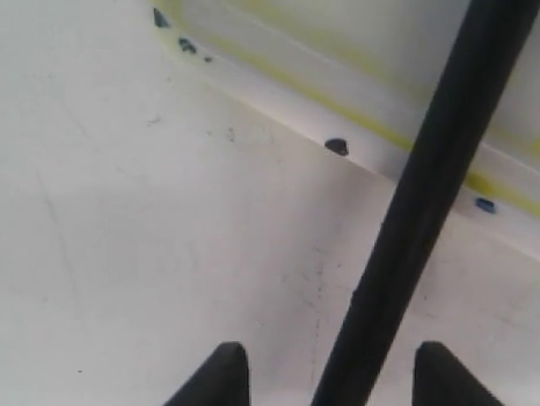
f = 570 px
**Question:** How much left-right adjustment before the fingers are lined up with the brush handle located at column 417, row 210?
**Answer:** About 1.7 centimeters to the right, I think.

